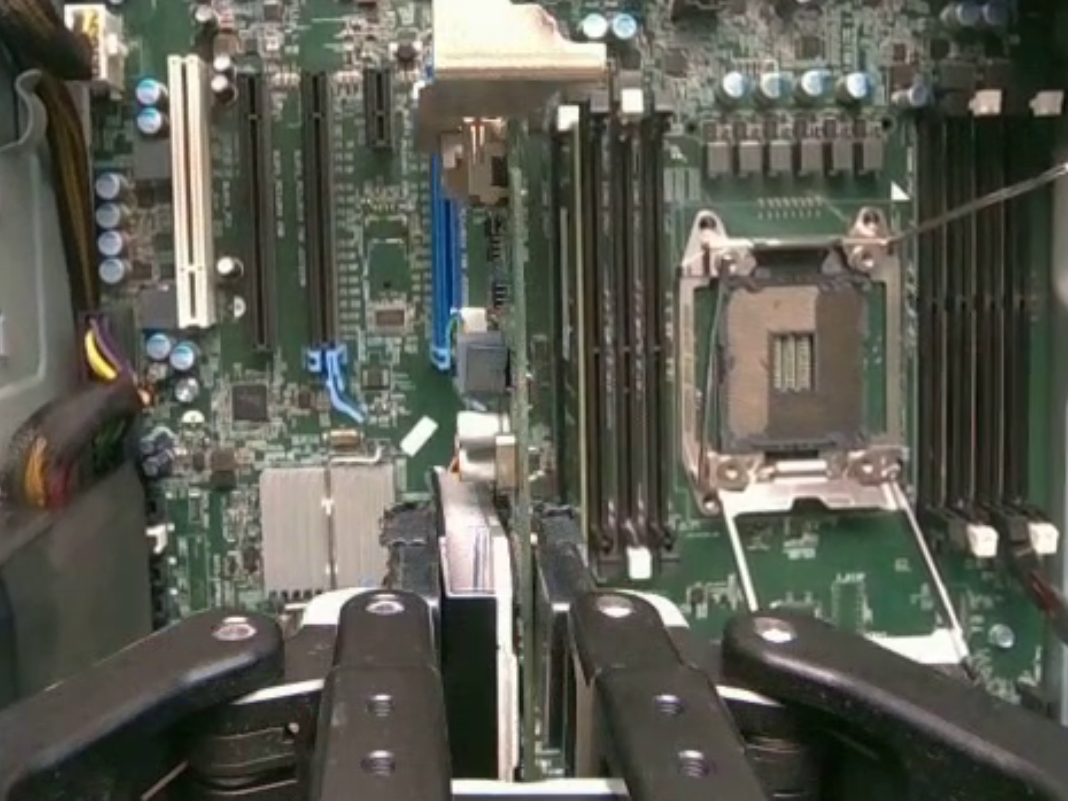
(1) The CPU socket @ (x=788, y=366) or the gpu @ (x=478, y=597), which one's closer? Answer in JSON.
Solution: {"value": "gpu"}
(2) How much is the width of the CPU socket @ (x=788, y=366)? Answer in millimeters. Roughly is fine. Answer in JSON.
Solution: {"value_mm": 76}
